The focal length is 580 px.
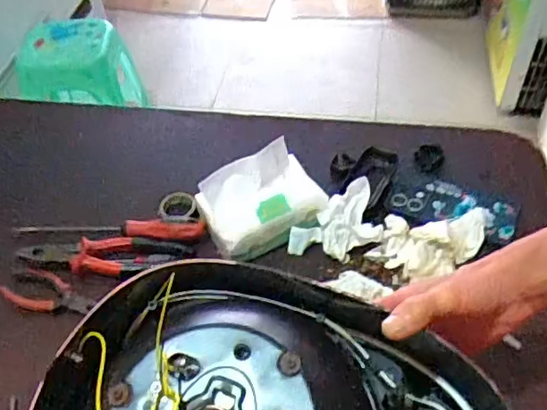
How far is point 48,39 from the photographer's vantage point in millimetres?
1737

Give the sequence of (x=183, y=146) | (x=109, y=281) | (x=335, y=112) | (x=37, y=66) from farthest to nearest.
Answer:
(x=335, y=112)
(x=37, y=66)
(x=183, y=146)
(x=109, y=281)

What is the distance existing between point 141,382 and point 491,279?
0.27 m

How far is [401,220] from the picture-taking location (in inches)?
27.65

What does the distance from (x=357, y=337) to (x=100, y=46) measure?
5.024ft

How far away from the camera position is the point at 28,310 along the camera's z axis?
2.209ft

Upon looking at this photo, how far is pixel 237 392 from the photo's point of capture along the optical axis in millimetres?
387

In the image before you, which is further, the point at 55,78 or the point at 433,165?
the point at 55,78

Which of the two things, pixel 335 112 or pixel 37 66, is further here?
pixel 335 112

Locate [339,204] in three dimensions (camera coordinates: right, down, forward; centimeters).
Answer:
(8.0, -0.1, 70.1)

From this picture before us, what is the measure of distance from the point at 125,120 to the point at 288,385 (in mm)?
668

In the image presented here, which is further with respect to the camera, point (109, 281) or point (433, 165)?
point (433, 165)

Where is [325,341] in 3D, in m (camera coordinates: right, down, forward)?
(0.045, 0.117, 0.491)

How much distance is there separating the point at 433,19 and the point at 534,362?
220.0 centimetres

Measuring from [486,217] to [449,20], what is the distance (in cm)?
211.8

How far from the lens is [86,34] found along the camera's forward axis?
68.83 inches

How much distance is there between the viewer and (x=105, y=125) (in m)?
0.97

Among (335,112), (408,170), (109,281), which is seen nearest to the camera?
(109,281)

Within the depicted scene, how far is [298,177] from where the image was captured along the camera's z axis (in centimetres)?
72.8

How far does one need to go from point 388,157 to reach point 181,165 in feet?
1.26

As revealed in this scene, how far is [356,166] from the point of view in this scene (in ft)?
2.51

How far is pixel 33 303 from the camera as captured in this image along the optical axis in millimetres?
674

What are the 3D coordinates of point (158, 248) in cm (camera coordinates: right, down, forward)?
(-14.1, 5.4, 71.4)
